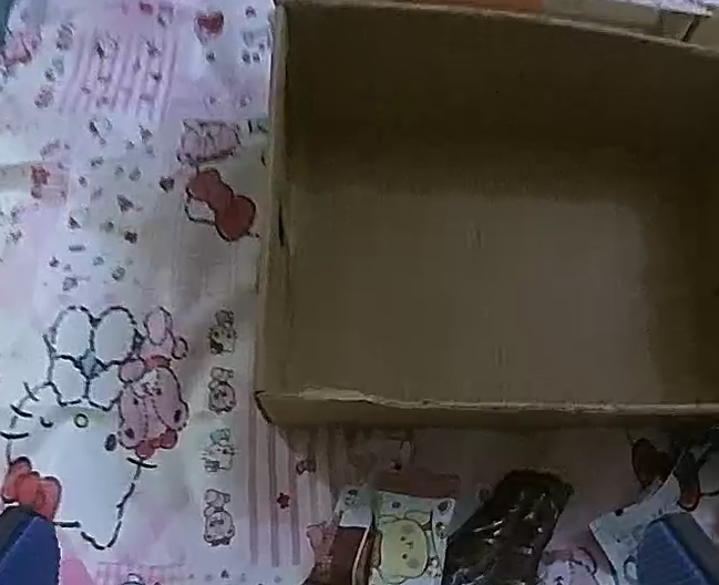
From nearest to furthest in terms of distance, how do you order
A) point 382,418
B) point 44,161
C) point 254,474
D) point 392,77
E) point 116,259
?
point 382,418, point 254,474, point 392,77, point 116,259, point 44,161

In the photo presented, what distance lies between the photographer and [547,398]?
34.1cm

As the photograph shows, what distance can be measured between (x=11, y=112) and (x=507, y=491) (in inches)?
17.06

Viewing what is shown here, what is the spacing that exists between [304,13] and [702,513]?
0.324 meters

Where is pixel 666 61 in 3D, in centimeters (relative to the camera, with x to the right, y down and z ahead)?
(16.1, -12.3, 32.0)

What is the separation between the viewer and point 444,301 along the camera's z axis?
1.187ft

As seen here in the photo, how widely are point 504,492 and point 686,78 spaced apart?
0.241 metres

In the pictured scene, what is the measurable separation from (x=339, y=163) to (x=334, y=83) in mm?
51

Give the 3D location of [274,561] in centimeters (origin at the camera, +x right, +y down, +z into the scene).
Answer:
(-3.8, 12.1, 28.9)

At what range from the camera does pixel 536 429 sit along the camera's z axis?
33.6 cm

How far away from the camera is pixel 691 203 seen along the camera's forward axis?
39.3 centimetres

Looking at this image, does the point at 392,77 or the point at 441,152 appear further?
the point at 441,152

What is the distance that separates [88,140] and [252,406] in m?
0.243

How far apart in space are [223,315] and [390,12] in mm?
184

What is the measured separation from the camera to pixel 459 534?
30.4 cm

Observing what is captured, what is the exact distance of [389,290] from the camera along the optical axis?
362mm

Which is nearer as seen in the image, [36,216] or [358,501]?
[358,501]

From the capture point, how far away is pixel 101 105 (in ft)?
1.551

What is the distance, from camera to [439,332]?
0.355 m

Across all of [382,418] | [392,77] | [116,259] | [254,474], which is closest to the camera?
[382,418]

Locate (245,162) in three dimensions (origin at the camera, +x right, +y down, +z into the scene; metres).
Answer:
(-0.076, -0.087, 0.446)

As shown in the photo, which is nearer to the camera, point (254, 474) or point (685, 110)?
point (254, 474)

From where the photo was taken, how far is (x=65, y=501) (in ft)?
0.972
